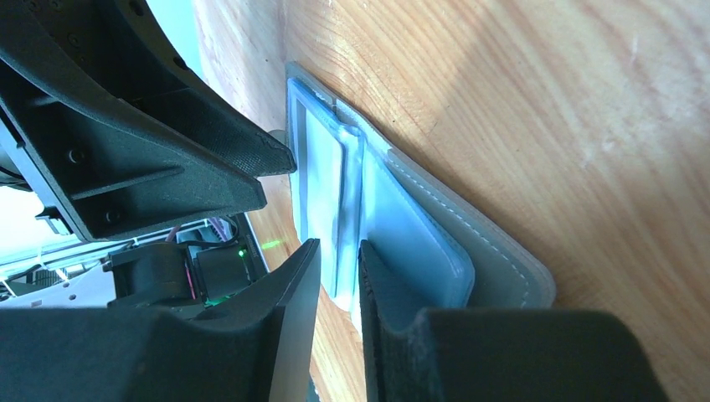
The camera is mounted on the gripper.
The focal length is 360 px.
As seen in the photo, which lies farther from the camera: the spot at (286,238) or the spot at (568,85)?
the spot at (286,238)
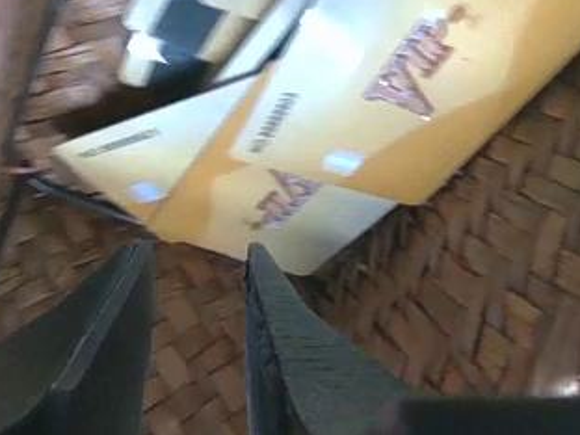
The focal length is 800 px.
As seen in the photo, which lies farther from the camera: the spot at (564,214) or the spot at (294,162)?
the spot at (294,162)
